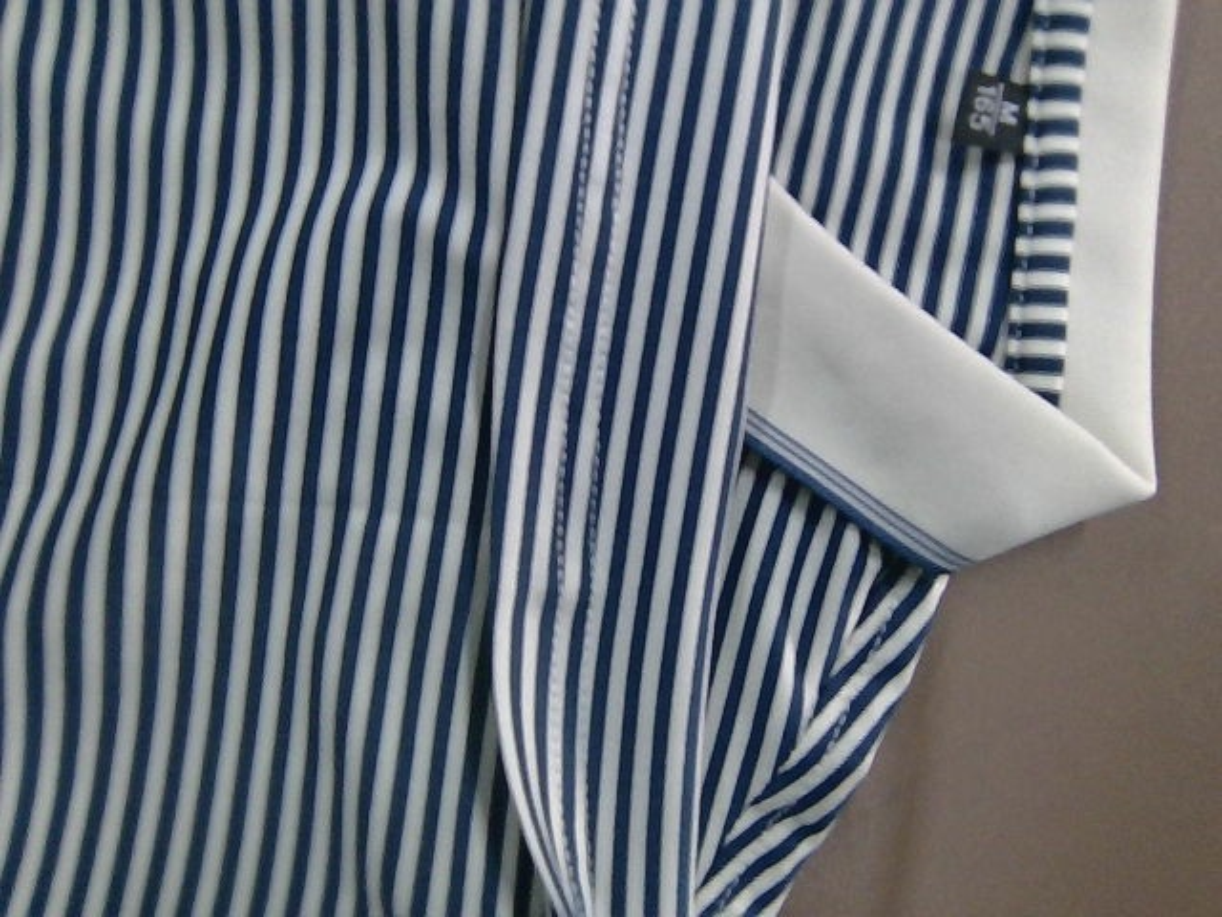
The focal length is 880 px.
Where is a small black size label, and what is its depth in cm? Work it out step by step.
Location: (990, 123)
Endpoints: (986, 148), (999, 77)
Apparent size = √((999 − 986)² + (148 − 77)²) = 72 px
Actual size ≈ 1.4 cm
Depth = focal length × actual size ÷ apparent size = 880 × 1.4 ÷ 72 = 17.1 cm
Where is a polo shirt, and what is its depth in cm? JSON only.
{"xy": [524, 396], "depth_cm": 16.2}
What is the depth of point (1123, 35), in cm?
17.4
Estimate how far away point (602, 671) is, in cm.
16.5
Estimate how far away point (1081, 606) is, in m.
0.184
